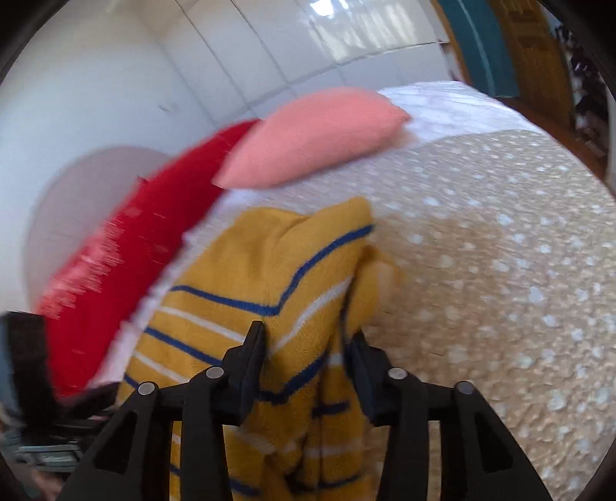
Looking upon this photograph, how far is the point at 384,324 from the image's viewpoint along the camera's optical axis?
0.18m

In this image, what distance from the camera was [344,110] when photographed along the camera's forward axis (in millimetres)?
328

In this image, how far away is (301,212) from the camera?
1.188 ft

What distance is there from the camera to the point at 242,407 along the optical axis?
66 millimetres

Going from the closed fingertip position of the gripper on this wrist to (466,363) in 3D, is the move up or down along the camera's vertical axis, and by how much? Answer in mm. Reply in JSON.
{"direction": "down", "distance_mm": 31}

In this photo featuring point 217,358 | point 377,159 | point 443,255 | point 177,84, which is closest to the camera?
point 217,358

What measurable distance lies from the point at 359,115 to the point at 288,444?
1.353ft

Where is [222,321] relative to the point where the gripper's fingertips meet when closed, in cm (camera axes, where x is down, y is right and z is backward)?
(-0.3, -5.0, -0.2)

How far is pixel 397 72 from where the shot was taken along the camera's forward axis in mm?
1245

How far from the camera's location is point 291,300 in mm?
112

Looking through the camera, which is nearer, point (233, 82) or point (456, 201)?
point (456, 201)

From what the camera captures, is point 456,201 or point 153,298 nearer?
point 456,201

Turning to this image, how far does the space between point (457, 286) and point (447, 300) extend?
0.051 feet

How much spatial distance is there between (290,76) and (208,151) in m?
1.37

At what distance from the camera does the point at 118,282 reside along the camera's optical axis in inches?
15.88

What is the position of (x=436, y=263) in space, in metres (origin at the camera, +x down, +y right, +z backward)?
(-0.001, 0.119, -0.189)

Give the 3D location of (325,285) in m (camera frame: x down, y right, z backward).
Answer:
(0.009, 0.010, -0.108)

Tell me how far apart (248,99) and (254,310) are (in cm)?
217.7

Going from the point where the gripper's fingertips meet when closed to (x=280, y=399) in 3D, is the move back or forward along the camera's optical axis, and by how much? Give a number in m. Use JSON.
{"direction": "back", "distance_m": 0.034}

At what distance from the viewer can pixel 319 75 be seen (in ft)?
4.60

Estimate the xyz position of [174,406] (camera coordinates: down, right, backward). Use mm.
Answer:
(49, -45, -61)

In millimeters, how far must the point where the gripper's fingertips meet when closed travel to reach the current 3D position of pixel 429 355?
92

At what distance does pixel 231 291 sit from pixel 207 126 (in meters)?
2.35

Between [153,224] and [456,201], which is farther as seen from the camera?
[153,224]

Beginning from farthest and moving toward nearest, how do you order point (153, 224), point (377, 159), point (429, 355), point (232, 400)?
point (153, 224) → point (377, 159) → point (429, 355) → point (232, 400)

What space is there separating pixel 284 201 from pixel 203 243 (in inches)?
7.67

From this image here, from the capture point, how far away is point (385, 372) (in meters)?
0.08
